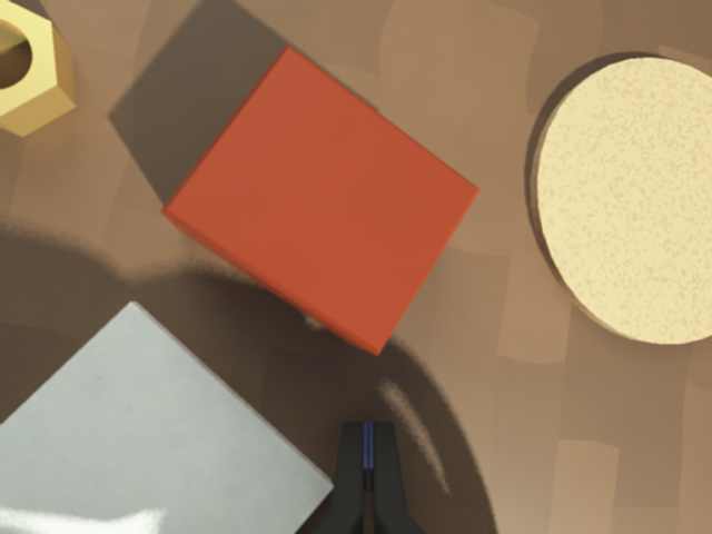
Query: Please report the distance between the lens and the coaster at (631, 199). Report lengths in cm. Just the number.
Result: 15.6
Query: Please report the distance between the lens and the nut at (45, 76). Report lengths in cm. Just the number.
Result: 11.2
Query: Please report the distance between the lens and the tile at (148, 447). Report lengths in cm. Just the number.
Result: 11.9
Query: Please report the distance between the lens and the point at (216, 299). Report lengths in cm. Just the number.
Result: 13.0
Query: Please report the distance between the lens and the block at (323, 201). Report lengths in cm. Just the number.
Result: 10.6
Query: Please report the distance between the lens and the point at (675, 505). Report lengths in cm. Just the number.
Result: 15.8
